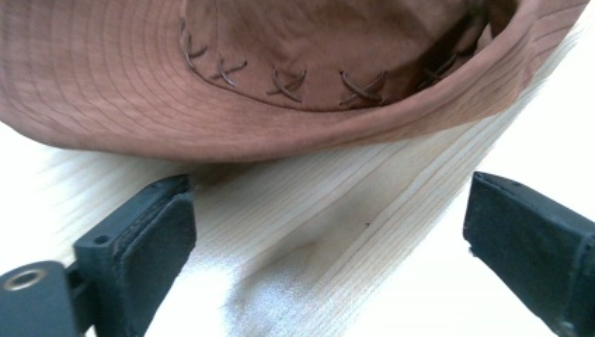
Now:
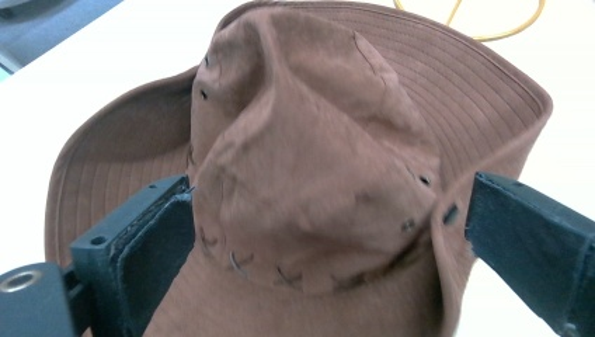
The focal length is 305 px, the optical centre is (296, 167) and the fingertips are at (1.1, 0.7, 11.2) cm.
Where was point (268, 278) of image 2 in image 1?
[262, 87]
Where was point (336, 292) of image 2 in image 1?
[339, 104]
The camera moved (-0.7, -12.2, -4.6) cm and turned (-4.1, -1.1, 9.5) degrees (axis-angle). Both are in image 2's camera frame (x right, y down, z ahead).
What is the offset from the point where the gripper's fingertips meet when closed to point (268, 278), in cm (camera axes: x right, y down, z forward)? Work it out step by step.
Same point in image 1: (262, 87)
Lens distortion: small
With the camera's turn undone = (262, 87) rotated by (4.1, 1.1, -9.5) degrees = (252, 70)
Shift in y = 70 - 278 = -208 px
Pixels from centre = 70 - 167 = -97 px
Depth = (focal length * move down - pixels from centre * move ahead) / shift = (305 * (-12.2) - (-97) * (-4.6)) / (-208) = (-3721 - 446.2) / (-208) = -4167.2 / (-208) = 20.0 cm
Right of the camera = (x - centre x) * depth / focal length = (268 - 296) * 20.0 / 305 = -1.8 cm
Down from the camera = (y - centre y) * depth / focal length = (278 - 167) * 20.0 / 305 = 7.3 cm
Offset = (right, down, depth) - fingertips = (-1.8, 7.3, 20.0) - (1.1, 0.7, 11.2) = (-2.9, 6.6, 8.8) cm
Is that point where the fingertips would close? no
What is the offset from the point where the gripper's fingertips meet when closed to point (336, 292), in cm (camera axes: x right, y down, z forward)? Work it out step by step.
Same point in image 1: (339, 104)
Lens distortion: small
With the camera's turn undone = (339, 104) rotated by (4.1, 1.1, -9.5) degrees = (333, 74)
Shift in y = 74 - 292 = -218 px
Pixels from centre = 74 - 167 = -93 px
Depth = (focal length * move down - pixels from centre * move ahead) / shift = (305 * (-12.2) - (-93) * (-4.6)) / (-218) = (-3721 - 427.8) / (-218) = -4148.8 / (-218) = 19.0 cm
Right of the camera = (x - centre x) * depth / focal length = (336 - 296) * 19.0 / 305 = 2.5 cm
Down from the camera = (y - centre y) * depth / focal length = (292 - 167) * 19.0 / 305 = 7.8 cm
Offset = (right, down, depth) - fingertips = (2.5, 7.8, 19.0) - (1.1, 0.7, 11.2) = (1.4, 7.1, 7.8) cm
Is that point where the fingertips would close? no
